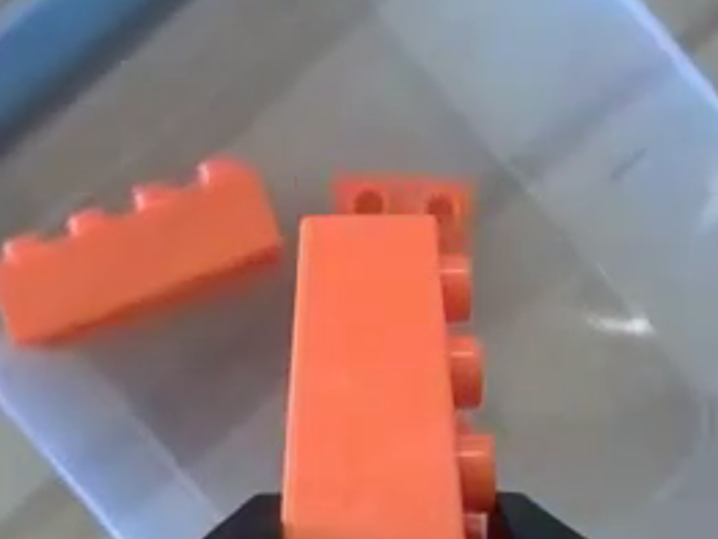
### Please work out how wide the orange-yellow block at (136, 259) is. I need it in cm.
2.2

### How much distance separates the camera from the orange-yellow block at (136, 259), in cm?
19.4

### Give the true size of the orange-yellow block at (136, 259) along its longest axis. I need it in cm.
6.3

